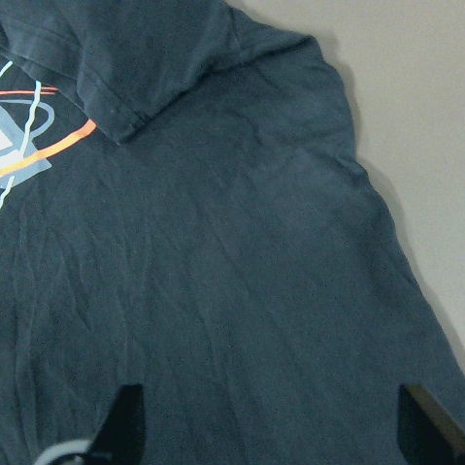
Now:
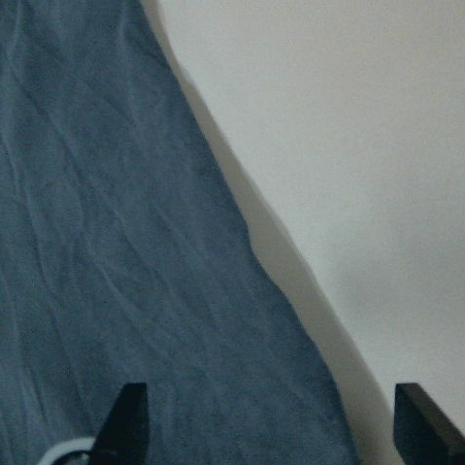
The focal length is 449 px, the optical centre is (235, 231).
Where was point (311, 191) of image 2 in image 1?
out of view
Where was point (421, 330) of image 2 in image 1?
out of view
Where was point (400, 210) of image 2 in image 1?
out of view
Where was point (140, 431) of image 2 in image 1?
on the gripper
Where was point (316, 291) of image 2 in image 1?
out of view
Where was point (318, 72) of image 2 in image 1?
out of view
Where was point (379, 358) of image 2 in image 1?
out of view
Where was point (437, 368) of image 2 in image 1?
out of view
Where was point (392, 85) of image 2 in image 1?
out of view
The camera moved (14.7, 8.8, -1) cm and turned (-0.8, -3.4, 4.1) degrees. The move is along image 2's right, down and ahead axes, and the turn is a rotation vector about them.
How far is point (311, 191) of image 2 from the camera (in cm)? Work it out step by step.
Same point in image 1: out of view, so can't triangulate
Depth ≈ 20.9 cm
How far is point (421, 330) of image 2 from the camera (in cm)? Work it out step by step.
Same point in image 1: out of view, so can't triangulate
Depth ≈ 18.2 cm
